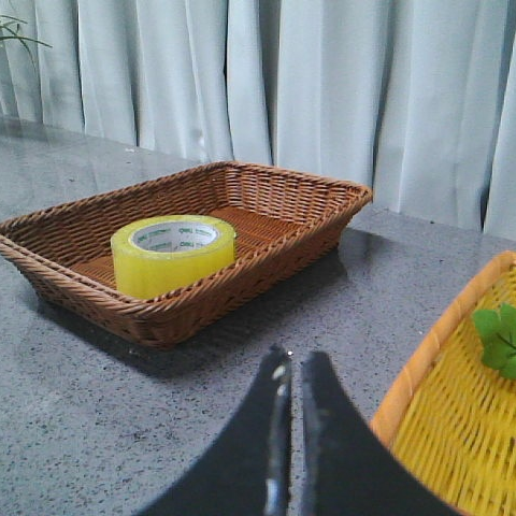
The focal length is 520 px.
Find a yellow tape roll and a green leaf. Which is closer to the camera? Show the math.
Yellow tape roll: pixel (170, 241), depth ≈ 51.2 cm
Green leaf: pixel (512, 338), depth ≈ 36.1 cm
Compare the depths: 36.1 < 51.2
Answer: green leaf
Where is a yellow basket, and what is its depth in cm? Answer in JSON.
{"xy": [477, 434], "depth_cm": 32.3}
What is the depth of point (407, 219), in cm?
69.6
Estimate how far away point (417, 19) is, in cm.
60.7
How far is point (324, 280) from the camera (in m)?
0.54
